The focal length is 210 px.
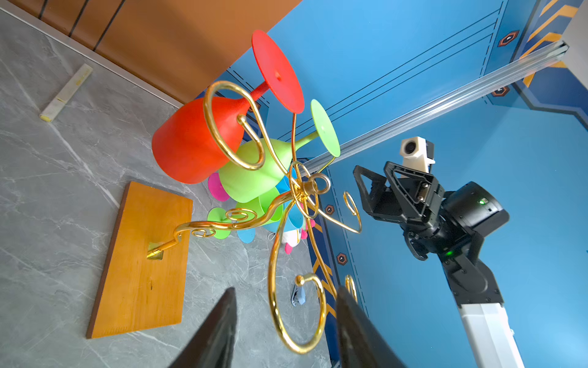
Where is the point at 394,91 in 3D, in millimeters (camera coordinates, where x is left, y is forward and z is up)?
(-360, 686, 276)

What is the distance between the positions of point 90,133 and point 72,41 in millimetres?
175

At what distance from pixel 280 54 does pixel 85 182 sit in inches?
13.77

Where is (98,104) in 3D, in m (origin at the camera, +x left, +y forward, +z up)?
(0.341, 0.374, 0.129)

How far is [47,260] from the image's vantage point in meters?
0.263

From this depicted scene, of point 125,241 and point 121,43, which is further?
point 121,43

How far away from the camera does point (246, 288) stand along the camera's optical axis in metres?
0.516

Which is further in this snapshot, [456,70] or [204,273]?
[456,70]

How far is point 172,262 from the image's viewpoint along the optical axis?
37.0 cm

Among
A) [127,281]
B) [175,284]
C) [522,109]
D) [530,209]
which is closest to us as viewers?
[127,281]

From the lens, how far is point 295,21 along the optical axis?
0.446 m

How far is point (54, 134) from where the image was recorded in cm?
31.0

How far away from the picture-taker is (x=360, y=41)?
51.4 cm

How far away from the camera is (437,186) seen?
30.6cm

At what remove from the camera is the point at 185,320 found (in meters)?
0.374

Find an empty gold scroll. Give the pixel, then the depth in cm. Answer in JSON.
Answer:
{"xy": [299, 318], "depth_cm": 64.8}

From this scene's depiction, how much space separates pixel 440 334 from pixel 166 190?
2.821ft

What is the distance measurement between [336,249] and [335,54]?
26.30 inches
